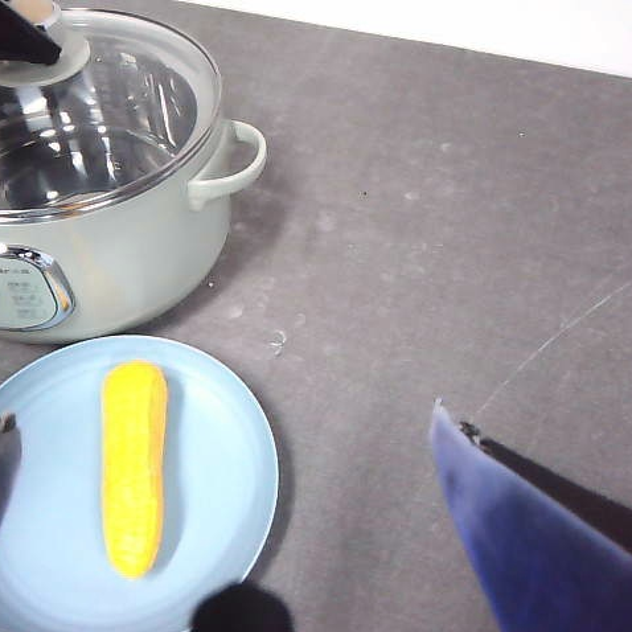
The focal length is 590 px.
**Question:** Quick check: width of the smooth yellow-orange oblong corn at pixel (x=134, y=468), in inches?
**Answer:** Somewhere near 1.4 in.

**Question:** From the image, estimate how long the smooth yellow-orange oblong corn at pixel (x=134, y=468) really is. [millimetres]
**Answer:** close to 129 mm

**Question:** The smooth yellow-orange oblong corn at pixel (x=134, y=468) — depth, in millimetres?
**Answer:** I'd estimate 339 mm.

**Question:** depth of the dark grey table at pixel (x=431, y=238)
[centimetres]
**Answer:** Approximately 50.0 cm.

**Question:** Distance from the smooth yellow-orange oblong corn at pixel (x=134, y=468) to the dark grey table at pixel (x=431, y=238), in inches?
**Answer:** 12.4 in

